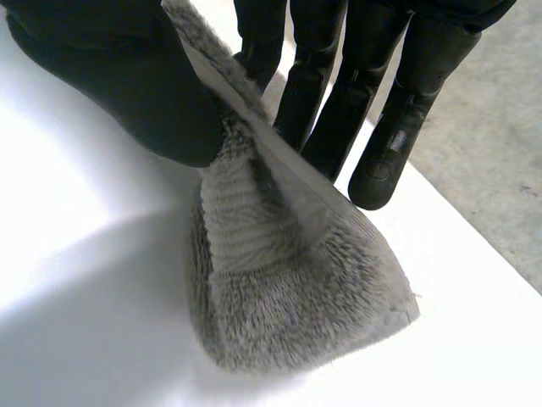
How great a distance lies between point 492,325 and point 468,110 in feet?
1.23

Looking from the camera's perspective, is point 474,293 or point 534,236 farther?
point 534,236

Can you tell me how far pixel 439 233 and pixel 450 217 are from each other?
111 millimetres

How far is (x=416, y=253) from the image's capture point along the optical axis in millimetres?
399

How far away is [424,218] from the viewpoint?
1.647ft

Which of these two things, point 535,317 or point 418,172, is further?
point 418,172

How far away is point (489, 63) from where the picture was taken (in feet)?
1.83

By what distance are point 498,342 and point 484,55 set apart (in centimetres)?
45.6

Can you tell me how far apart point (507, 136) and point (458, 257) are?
25.6cm

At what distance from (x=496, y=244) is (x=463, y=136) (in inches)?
8.34

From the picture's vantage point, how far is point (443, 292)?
37.5 cm

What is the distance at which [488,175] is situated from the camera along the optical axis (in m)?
0.60

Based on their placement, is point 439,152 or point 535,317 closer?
point 535,317

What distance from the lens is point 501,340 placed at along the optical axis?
0.39 metres

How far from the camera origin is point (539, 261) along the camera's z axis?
0.59 metres

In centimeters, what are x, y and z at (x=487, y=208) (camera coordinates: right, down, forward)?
(40.6, 1.4, 61.3)

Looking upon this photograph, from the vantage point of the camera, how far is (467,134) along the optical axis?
0.60 metres

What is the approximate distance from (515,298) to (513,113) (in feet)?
0.99

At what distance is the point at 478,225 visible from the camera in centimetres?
62.9

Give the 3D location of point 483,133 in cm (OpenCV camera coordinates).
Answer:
(38.2, -11.9, 58.7)

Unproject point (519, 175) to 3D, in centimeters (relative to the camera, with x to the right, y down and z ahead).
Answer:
(43.7, -4.4, 57.4)
